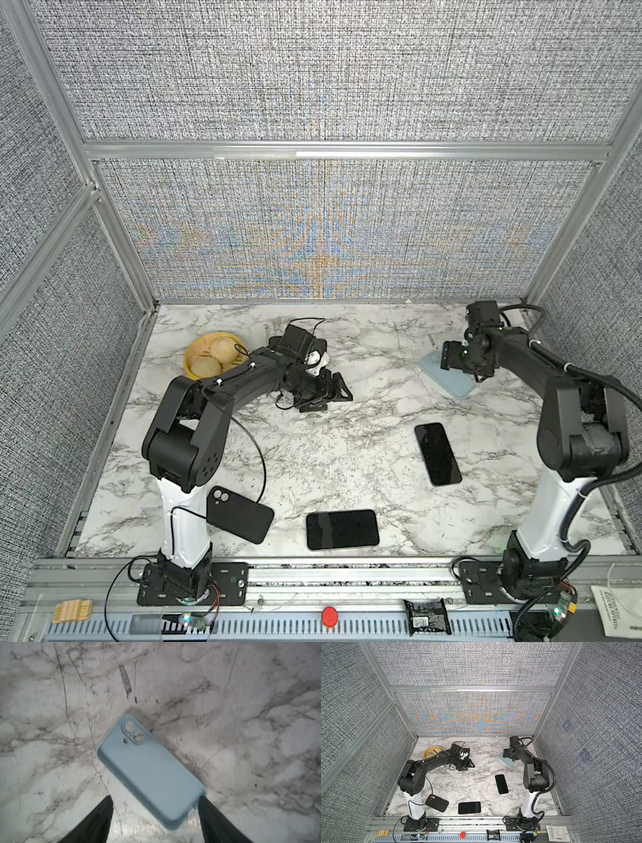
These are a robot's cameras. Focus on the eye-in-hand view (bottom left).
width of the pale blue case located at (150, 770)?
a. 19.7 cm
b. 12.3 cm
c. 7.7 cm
c.
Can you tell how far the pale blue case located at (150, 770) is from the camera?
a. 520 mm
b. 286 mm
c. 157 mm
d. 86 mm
c.
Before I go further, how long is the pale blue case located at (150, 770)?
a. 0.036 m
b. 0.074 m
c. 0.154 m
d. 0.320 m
c.
